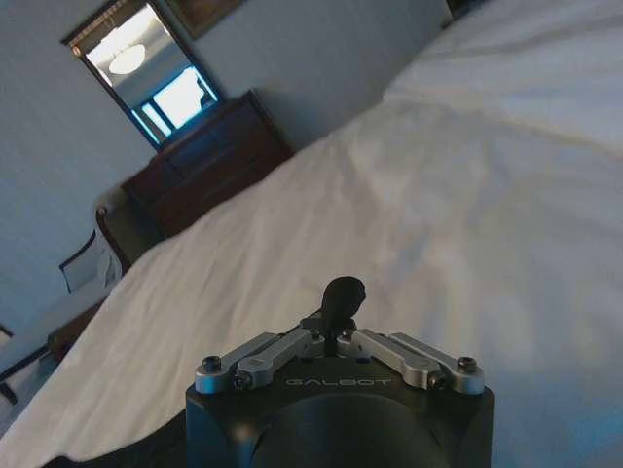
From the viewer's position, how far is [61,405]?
71.2cm

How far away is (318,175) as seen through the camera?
92.6 cm

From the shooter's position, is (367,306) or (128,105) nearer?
(367,306)

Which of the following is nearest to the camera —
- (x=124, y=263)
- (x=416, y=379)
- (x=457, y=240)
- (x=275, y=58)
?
(x=416, y=379)

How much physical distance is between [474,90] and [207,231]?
2.462ft

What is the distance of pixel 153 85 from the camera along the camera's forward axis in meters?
2.89

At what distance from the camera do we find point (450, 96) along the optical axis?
76.8cm

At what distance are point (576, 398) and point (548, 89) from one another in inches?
16.41

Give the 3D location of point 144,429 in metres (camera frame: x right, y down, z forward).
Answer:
(-0.201, 0.237, 0.468)

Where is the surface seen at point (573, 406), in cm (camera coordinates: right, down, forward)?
(16.5, 10.4, 23.4)

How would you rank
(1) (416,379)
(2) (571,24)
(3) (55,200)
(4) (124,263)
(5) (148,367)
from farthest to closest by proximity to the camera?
(3) (55,200) > (4) (124,263) > (5) (148,367) > (2) (571,24) > (1) (416,379)

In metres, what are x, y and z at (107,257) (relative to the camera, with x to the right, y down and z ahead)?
(-1.462, 0.148, 2.778)

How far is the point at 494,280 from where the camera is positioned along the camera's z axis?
33.8 cm

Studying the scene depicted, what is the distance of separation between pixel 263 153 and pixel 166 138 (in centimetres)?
89.1

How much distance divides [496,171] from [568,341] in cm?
26.1

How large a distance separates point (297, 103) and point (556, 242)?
293.7 cm

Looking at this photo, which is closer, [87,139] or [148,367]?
[148,367]

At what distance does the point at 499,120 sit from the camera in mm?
582

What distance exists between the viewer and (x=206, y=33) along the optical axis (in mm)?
2806

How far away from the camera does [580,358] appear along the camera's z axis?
0.25 metres

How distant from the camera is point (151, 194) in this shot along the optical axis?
277.1 centimetres

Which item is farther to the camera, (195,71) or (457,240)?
(195,71)

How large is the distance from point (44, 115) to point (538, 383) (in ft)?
11.88
